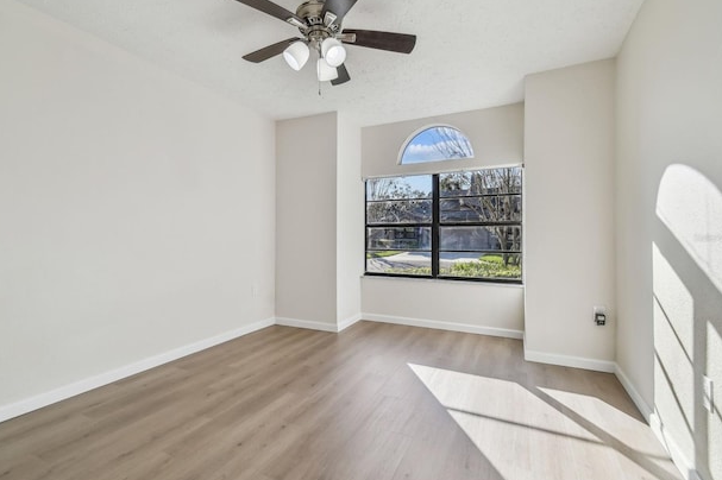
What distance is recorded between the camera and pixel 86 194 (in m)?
2.44

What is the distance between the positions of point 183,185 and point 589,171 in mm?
3706

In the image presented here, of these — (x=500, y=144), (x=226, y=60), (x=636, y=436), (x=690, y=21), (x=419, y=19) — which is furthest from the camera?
(x=500, y=144)

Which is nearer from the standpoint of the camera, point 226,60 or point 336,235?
point 226,60

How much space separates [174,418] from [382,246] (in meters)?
3.17

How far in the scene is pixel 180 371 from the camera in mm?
2825

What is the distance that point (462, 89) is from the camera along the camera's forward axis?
3.40m

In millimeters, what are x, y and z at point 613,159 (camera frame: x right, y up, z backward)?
(2112, 676, -2793)

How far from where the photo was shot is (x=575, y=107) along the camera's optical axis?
2916mm

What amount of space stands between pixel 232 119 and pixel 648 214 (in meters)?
3.82

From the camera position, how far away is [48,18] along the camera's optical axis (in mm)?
2232

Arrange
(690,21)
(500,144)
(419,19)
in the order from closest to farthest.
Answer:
(690,21)
(419,19)
(500,144)

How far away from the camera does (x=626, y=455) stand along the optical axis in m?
1.78

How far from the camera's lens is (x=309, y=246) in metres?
4.16

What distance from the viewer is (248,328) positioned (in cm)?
391

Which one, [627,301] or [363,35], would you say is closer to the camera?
[363,35]

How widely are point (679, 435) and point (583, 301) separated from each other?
1.35m

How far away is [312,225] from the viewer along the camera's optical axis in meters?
4.15

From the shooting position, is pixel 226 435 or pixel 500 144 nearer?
pixel 226 435

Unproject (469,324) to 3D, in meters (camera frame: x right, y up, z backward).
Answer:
(1.30, -1.02, -3.98)

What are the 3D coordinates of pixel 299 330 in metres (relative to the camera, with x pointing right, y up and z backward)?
(-0.76, -1.11, -4.04)

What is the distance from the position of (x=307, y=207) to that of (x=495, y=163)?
7.63 feet

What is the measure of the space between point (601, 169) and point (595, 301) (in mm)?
1131
